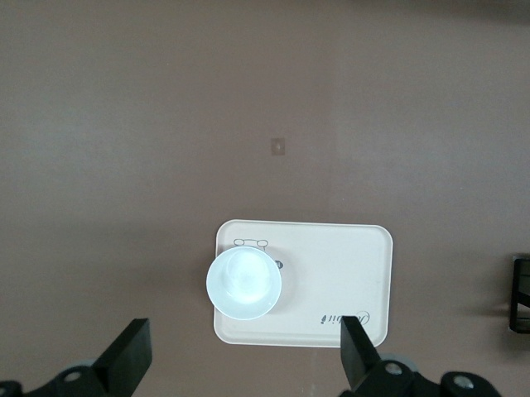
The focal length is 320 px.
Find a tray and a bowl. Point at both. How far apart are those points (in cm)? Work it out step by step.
Tray: at (331, 273), depth ≈ 56.6 cm
Bowl: at (243, 284), depth ≈ 54.9 cm
Gap in the image plane ≈ 15.4 cm
Depth gap = 56.6 - 54.9 = 1.7 cm
Total distance = sqrt(gap in the image plane^2 + depth gap^2) = sqrt(15.4^2 + 1.7^2) = 15.5 cm
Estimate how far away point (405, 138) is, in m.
0.556
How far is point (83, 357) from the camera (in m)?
0.575
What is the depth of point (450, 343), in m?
0.575
